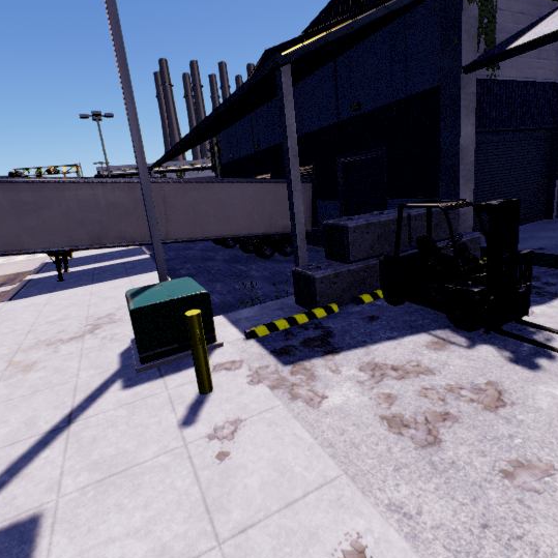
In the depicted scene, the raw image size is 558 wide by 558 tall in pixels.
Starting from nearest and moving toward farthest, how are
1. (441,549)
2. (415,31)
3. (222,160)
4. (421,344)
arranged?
(441,549)
(421,344)
(415,31)
(222,160)

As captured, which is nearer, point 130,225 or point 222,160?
point 130,225

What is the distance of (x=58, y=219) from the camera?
492 inches

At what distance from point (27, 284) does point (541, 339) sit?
1647 centimetres

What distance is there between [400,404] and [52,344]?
22.6 feet

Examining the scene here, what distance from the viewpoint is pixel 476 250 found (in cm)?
993

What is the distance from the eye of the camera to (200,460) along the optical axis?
356cm

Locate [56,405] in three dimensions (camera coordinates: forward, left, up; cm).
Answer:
(480, 322, -182)

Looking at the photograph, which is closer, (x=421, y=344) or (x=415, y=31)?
(x=421, y=344)

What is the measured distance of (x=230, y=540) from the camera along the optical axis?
2737 mm

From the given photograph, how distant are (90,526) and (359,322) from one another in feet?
17.1

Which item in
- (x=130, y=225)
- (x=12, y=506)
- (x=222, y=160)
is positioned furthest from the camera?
(x=222, y=160)

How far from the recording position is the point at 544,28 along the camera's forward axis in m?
8.55

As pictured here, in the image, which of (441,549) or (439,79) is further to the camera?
(439,79)

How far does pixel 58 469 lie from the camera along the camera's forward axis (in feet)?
11.9

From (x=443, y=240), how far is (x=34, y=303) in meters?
12.4

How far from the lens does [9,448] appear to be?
158 inches

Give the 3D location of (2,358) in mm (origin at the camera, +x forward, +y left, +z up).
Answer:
(6533, 5505, -1573)

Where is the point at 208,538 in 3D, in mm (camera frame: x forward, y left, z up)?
(2768, 575, -2099)

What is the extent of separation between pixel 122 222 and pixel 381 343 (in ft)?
38.9

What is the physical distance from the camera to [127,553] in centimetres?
271

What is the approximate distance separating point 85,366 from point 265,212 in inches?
473

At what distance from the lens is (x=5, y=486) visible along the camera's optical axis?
348 centimetres
